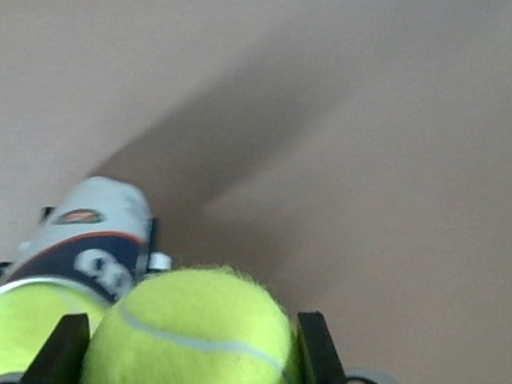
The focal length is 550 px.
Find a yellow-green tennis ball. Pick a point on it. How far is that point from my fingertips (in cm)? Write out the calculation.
Where the fingertips would meet: at (192, 335), depth ≈ 16.4 cm
Yellow-green tennis ball: at (192, 370), depth ≈ 12.6 cm
Forward = object depth - fingertip depth = 12.6 - 16.4 = -3.8 cm
Right of the fingertips ≈ 0.2 cm
Down from the fingertips ≈ -0.6 cm
Distance = √(forward² + right² + down²) = √((-3.8)² + 0.2² + (-0.6)²) = 3.9 cm
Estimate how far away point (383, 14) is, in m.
0.42
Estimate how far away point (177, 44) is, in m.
0.43
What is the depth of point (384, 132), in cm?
44.4
